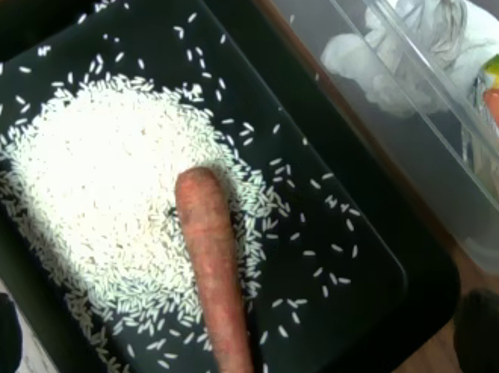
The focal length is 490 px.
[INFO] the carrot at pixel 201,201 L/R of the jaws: Left.
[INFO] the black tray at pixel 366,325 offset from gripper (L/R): Right by 3.0 in.
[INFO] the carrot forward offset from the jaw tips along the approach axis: 5.8 in.
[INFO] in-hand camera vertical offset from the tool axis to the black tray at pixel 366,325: Down by 5.6 in.
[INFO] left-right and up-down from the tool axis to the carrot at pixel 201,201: Left by 0.6 in and down by 2.7 in.
